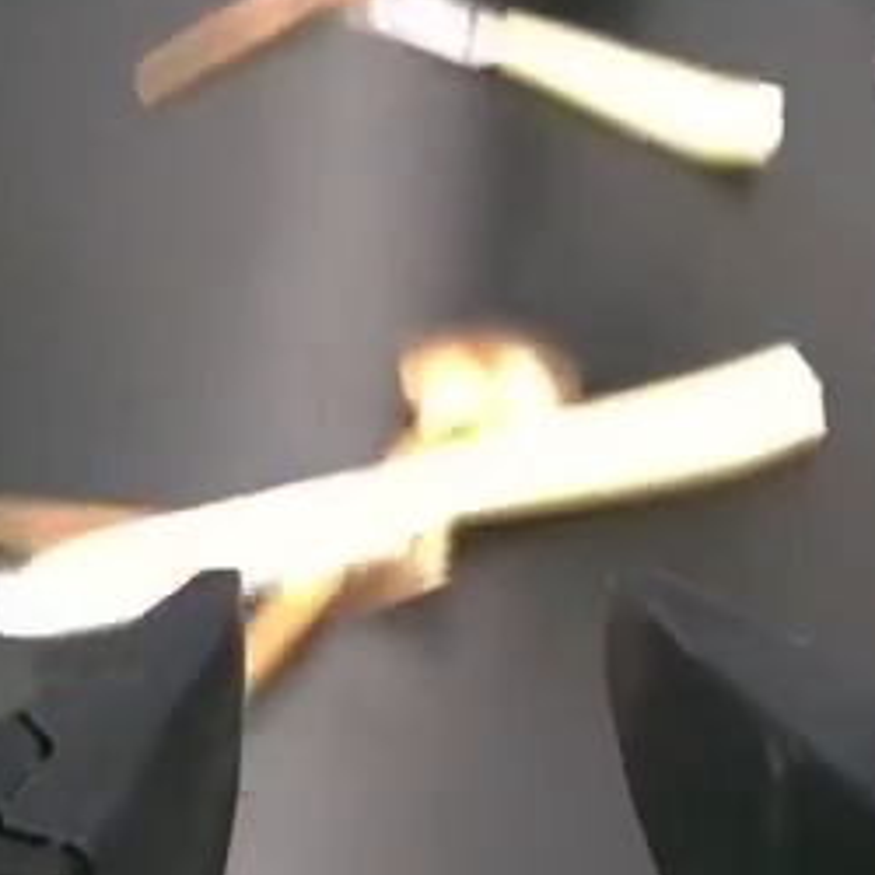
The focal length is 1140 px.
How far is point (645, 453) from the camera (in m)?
0.284
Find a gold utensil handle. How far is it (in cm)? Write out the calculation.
Pixel: (705, 113)
Edges: (494, 53), (780, 135)
Size in pixels = √((780 − 494)² + (135 − 53)²) = 298 px
Actual size ≈ 11.1 cm
Distance = focal length × actual size / size in pixels = 1140 × 11.1 / 298 = 42.5 cm
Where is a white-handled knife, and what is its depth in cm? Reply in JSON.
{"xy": [666, 435], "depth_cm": 28.6}
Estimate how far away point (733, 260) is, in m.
0.350
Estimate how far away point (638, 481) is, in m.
0.284
